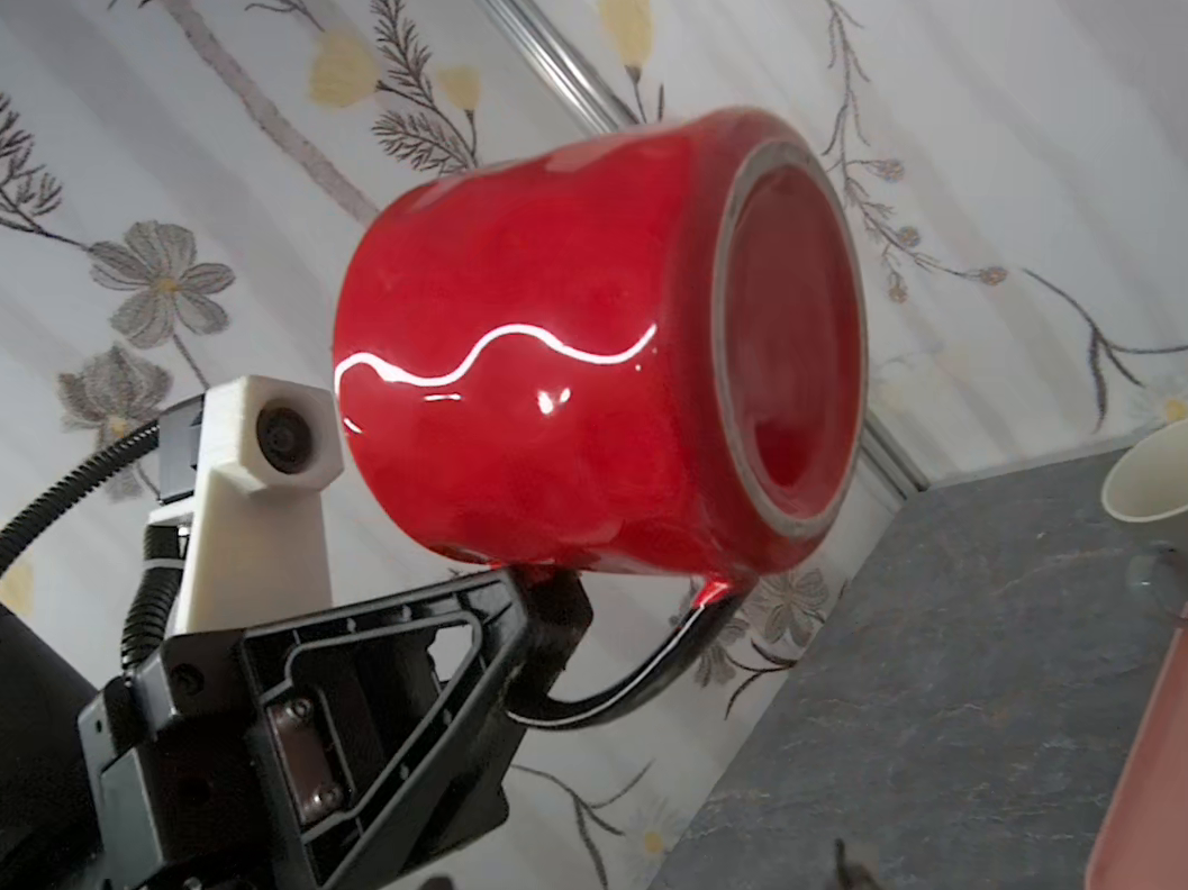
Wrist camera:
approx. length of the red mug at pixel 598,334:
0.107 m.
